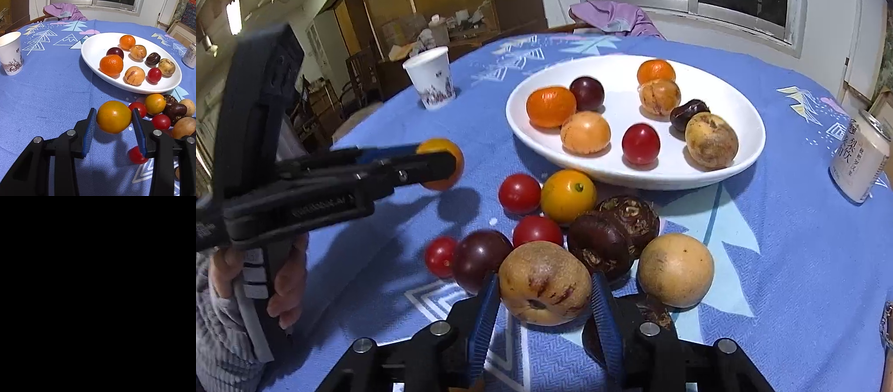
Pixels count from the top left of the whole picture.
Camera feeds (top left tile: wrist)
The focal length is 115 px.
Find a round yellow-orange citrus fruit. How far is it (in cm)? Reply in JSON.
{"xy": [114, 117], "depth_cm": 10.9}
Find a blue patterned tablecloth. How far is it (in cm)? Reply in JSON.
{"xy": [41, 94], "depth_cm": 17.4}
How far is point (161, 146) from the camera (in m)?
0.062
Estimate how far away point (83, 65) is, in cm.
25.2
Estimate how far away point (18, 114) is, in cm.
13.4
